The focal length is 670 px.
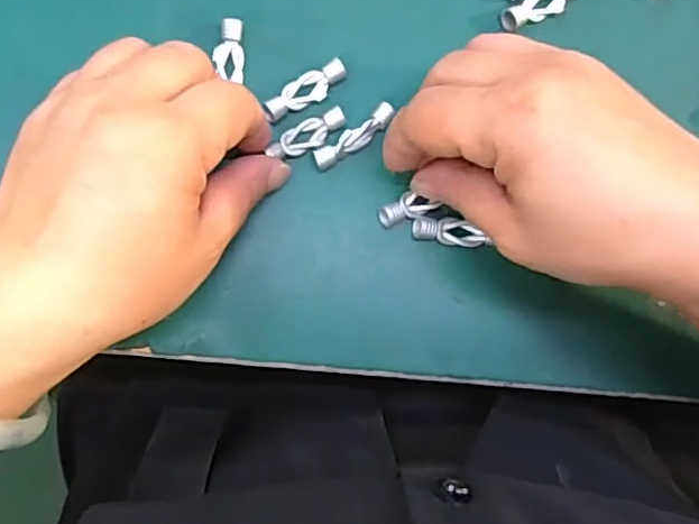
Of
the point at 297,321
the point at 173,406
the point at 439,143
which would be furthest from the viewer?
the point at 173,406

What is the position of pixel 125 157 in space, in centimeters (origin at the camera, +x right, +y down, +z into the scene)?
(-6.6, -3.1, 19.7)

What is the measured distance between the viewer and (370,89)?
28.4cm

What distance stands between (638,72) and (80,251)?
0.785ft

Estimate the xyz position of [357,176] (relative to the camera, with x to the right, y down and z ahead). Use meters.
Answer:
(0.003, -0.035, 0.276)

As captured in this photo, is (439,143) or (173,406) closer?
(439,143)

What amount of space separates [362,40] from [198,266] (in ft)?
0.413

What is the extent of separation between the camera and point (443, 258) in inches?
11.07

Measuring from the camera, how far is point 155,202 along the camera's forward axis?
19.9cm

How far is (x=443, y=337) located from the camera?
27.6 cm

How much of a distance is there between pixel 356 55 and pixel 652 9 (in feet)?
0.433

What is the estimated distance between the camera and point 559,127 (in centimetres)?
19.9

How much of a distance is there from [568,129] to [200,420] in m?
0.208

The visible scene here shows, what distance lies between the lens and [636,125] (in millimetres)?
204

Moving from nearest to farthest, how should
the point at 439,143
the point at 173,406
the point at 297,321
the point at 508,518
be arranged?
the point at 508,518 → the point at 439,143 → the point at 297,321 → the point at 173,406

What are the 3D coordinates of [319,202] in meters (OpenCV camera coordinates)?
(-0.013, -0.024, 0.274)

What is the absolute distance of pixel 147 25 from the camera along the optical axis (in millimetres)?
270

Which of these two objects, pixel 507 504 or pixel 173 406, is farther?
pixel 173 406

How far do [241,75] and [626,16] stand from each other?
0.555 ft

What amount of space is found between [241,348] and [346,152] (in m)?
0.090

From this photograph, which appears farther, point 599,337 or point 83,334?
point 599,337

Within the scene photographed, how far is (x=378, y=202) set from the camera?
27.6cm

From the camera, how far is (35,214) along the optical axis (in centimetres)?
20.3
